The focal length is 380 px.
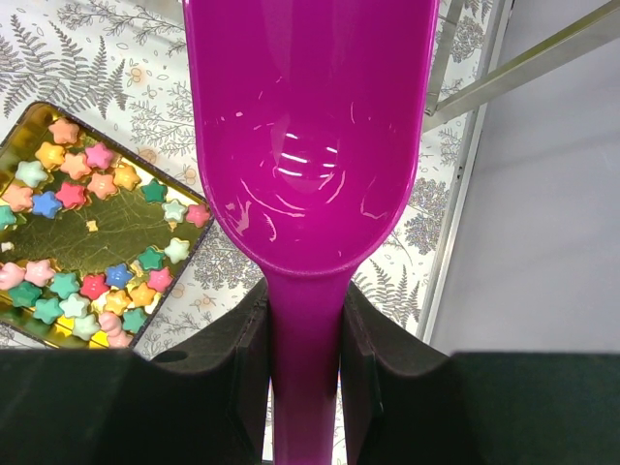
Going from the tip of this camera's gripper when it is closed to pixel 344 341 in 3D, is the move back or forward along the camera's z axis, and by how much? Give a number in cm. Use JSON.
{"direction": "back", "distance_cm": 4.6}

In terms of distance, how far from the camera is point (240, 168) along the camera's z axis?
10.4cm

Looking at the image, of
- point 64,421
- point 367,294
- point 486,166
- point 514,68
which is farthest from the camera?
point 486,166

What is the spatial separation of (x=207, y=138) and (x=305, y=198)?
0.101 ft

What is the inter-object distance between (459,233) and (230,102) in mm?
423

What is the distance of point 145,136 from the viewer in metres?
0.371

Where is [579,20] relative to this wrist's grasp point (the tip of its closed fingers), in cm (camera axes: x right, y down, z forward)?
(16.0, -14.6, 7.3)

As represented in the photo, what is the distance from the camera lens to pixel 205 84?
0.094 m

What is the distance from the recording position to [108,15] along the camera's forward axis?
14.19 inches

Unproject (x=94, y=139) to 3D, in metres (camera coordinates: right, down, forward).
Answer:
(-0.195, -0.088, 0.341)

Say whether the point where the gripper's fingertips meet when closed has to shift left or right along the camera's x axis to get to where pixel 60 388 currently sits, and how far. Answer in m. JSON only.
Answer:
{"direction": "left", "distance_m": 0.020}

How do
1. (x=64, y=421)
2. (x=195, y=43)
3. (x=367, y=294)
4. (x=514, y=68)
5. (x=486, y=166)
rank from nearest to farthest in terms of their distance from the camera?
(x=64, y=421), (x=195, y=43), (x=514, y=68), (x=367, y=294), (x=486, y=166)

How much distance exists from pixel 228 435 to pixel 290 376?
5.5cm

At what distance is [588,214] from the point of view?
1.085ft

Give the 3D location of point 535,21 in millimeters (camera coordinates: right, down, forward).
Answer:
(275, -263, 459)

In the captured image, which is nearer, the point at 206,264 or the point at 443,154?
the point at 206,264

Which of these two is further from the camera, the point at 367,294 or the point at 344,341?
the point at 367,294

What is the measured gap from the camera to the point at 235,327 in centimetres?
9.3

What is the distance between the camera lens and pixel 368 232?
10.6 centimetres

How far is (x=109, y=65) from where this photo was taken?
1.186 feet

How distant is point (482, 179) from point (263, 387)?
455mm

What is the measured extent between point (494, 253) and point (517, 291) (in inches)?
2.22

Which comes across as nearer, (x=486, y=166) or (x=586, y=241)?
(x=586, y=241)

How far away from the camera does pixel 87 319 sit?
0.344m

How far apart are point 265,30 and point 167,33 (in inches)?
13.61

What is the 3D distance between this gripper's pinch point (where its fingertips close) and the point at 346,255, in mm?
48

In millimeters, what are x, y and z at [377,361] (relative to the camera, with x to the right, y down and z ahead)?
(12, 23, 69)
